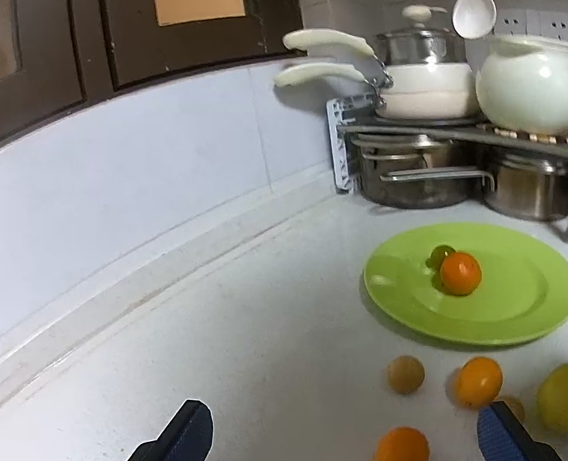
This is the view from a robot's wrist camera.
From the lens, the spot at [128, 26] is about 43.3 centimeters away.
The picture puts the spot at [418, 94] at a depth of 48.2 centimeters.
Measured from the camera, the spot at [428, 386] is 23.8 centimeters away.
